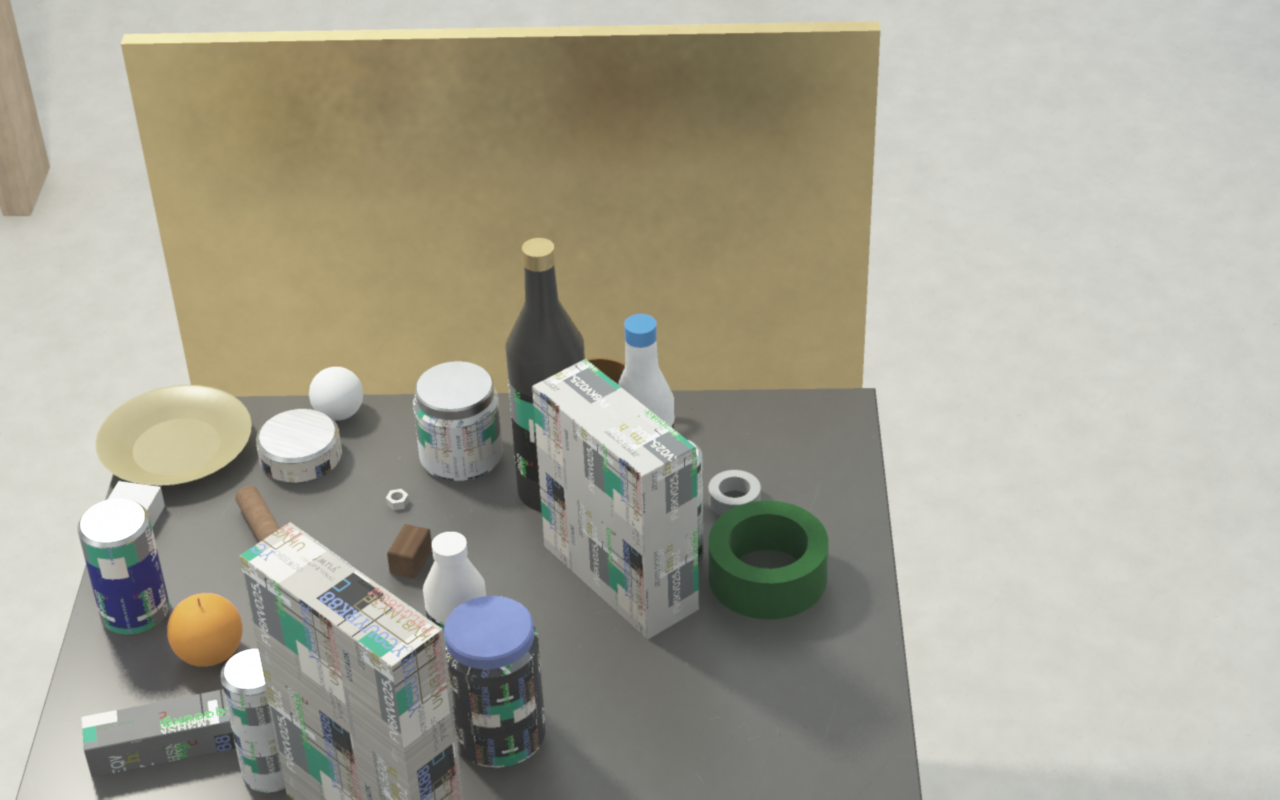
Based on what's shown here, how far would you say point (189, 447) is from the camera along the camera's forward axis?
226.4cm

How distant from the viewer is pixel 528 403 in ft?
6.858

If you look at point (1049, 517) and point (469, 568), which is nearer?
point (469, 568)

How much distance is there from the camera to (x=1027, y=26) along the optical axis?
4645 mm

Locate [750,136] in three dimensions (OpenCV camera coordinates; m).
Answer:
(0.123, -0.292, 2.401)

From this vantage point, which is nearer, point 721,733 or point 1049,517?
point 721,733

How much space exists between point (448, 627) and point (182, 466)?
506 mm

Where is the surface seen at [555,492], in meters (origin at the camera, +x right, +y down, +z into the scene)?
(-0.081, 0.088, 2.065)

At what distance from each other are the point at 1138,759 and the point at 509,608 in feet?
4.869

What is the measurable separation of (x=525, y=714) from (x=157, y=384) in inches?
80.97

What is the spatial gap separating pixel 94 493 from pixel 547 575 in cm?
166.6

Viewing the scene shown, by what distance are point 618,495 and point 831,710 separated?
0.275m

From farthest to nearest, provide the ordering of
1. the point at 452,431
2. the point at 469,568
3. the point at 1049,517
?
the point at 1049,517 → the point at 452,431 → the point at 469,568

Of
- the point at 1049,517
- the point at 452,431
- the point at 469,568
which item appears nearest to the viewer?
the point at 469,568

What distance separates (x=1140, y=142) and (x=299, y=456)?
8.339ft

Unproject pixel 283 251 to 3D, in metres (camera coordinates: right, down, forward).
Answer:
(-0.413, -0.172, 2.509)

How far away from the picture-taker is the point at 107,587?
2.017m

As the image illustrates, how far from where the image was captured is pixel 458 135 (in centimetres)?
240.5

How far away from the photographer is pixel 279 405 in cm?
232.0

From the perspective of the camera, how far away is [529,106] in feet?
7.807

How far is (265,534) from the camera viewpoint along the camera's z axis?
212.9 centimetres

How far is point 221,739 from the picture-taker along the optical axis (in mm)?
1935

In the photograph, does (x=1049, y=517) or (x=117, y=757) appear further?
(x=1049, y=517)
